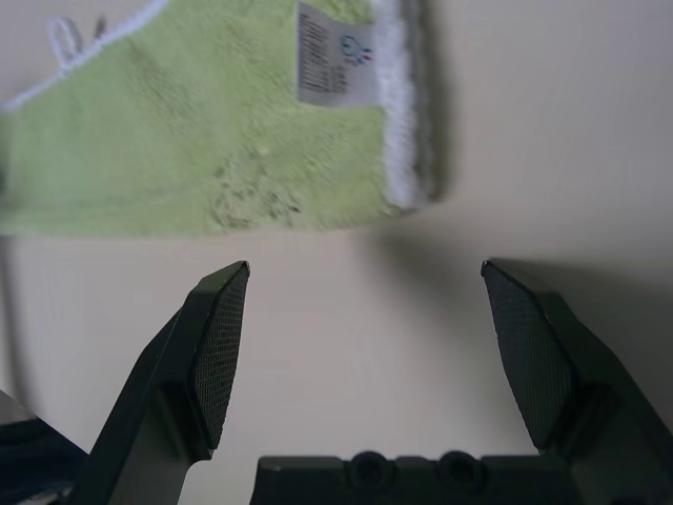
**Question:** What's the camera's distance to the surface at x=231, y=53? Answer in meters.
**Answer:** Around 0.195 meters.

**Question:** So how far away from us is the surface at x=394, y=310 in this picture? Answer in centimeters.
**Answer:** Around 18.3 centimeters.

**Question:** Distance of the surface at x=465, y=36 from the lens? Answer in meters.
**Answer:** Around 0.143 meters.

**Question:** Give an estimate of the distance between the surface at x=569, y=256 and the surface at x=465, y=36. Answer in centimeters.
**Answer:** Around 8.4 centimeters.

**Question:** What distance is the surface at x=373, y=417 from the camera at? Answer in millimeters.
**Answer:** Around 198 millimeters.

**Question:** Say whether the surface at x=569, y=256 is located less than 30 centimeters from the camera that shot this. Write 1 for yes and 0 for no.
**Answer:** 1

